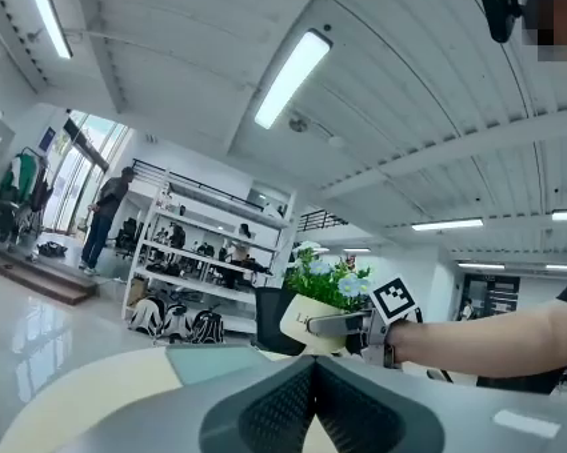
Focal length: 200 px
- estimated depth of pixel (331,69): 1.60 meters
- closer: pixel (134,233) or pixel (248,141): pixel (248,141)
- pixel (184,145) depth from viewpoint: 3.14 meters
